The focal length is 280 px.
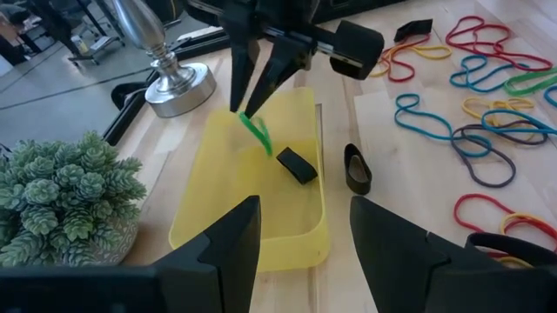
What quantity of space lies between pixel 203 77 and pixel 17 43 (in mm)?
5506

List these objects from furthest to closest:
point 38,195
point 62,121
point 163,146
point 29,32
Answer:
point 29,32, point 62,121, point 163,146, point 38,195

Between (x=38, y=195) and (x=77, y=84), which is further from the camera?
(x=77, y=84)

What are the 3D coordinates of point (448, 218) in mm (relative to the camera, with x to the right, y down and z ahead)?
(141, 50, 235)

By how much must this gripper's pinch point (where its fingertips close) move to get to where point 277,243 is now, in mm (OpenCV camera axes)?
(-13, 39, 84)

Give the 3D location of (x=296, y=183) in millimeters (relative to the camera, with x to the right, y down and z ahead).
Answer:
(17, 27, 308)

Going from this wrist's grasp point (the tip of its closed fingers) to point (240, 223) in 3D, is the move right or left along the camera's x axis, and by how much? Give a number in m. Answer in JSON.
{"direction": "left", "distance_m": 0.022}

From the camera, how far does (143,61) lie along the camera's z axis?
3.285m

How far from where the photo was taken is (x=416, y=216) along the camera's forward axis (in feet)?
0.803

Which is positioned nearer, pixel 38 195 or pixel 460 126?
pixel 38 195

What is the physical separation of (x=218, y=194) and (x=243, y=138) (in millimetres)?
88

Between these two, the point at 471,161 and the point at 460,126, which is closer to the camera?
the point at 471,161

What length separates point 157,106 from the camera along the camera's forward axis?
0.489 metres

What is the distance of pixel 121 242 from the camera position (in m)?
0.281

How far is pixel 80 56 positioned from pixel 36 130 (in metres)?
1.493

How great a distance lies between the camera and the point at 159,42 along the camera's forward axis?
1.495 ft

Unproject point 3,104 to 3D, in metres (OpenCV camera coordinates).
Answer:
(-3.608, -0.708, 3.628)

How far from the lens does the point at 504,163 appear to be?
253mm

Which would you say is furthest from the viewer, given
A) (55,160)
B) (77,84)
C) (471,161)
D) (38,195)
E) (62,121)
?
(77,84)

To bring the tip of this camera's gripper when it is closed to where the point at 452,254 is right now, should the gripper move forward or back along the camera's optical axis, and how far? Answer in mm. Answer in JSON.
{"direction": "back", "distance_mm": 47}

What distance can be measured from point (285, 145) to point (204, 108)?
0.202m

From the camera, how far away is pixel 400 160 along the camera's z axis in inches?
11.41

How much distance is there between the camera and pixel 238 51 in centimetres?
24.3

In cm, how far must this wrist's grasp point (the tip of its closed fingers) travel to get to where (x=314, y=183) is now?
19.4

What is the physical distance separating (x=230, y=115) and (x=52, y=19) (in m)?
4.578

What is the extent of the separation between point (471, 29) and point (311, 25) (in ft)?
1.042

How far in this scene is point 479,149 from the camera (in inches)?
10.69
